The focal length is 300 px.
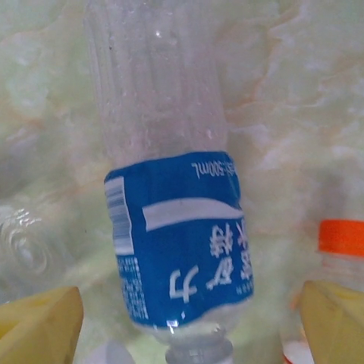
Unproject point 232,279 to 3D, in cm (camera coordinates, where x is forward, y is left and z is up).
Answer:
(12.4, -2.2, -4.1)

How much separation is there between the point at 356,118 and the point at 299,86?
0.132ft

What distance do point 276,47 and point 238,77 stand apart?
31 mm

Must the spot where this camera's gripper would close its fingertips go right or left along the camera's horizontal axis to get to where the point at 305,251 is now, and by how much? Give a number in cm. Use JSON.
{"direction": "right", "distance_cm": 7.1}

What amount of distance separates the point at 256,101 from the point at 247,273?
0.349ft

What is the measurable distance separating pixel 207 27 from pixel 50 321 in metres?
0.18

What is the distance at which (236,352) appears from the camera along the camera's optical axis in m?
0.17

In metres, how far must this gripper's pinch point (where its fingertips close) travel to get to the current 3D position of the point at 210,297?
0.03

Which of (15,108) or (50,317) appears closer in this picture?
(50,317)

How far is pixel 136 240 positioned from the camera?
0.391 feet

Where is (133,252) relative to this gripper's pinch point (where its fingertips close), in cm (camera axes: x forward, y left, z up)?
(2.7, 2.2, 0.8)

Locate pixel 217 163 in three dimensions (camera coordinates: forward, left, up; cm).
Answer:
(12.5, -1.5, 0.8)

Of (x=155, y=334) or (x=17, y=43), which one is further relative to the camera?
(x=17, y=43)

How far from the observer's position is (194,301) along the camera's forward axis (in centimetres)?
11.5

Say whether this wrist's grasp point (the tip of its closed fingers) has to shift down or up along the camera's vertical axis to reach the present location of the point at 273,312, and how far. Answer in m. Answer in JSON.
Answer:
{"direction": "down", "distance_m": 0.041}

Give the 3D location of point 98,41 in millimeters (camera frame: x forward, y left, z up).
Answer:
(187, 53, 89)

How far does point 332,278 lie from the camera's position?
0.571 ft

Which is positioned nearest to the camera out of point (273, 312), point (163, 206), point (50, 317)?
point (50, 317)

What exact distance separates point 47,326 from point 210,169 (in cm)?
7.8

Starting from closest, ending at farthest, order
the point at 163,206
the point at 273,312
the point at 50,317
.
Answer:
the point at 50,317 < the point at 163,206 < the point at 273,312

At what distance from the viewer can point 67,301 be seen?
0.08 meters

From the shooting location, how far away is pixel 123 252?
0.407ft

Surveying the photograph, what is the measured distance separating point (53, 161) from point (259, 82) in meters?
0.14

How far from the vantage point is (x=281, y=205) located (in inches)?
7.02

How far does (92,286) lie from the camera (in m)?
0.18

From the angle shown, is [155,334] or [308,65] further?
[308,65]

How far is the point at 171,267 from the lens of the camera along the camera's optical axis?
0.11 metres
